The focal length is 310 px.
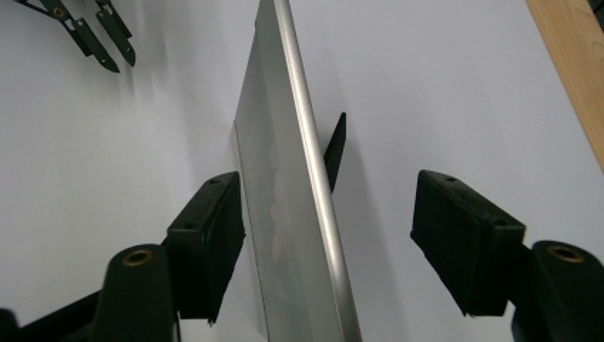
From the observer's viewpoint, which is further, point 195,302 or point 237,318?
point 237,318

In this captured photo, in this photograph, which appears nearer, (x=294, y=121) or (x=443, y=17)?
(x=294, y=121)

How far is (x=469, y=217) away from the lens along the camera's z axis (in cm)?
7.6

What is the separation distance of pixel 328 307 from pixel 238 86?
0.707ft

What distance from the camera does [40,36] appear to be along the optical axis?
0.260 m

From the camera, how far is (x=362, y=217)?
0.819ft

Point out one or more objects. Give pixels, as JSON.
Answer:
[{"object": "dark prop", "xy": [335, 150]}]

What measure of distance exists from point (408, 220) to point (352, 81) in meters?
0.129

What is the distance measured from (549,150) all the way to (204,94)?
12.16 inches

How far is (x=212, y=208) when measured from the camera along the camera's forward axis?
0.257 feet

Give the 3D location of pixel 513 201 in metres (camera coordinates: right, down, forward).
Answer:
(0.182, 0.025, 0.263)

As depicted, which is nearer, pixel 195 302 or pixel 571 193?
pixel 195 302

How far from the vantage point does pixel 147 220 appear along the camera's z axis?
23.7 cm

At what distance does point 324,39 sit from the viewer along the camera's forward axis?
282 millimetres

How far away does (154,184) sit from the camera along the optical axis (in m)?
0.243

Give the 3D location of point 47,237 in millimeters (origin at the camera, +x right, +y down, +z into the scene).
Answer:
(-190, 49, 230)

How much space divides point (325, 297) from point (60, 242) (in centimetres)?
23.0

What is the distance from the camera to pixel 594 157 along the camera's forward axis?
278 millimetres
